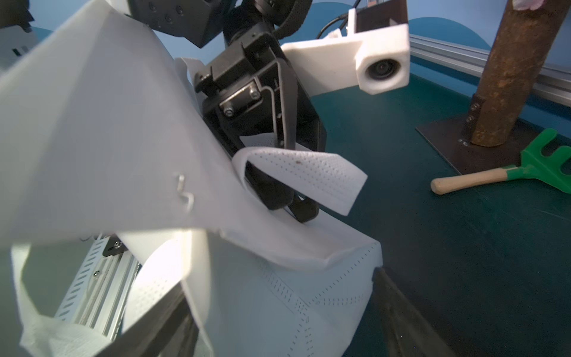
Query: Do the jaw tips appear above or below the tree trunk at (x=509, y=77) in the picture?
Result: In the picture, the jaw tips are below the tree trunk at (x=509, y=77).
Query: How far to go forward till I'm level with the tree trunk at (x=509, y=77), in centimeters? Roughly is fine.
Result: Moving straight along its axis, the tool tip reaches the level of the tree trunk at (x=509, y=77) after 22 centimeters.
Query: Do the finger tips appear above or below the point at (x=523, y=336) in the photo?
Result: In the photo, the finger tips are above the point at (x=523, y=336).
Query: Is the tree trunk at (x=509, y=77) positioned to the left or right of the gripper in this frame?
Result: The tree trunk at (x=509, y=77) lies to the gripper's right.
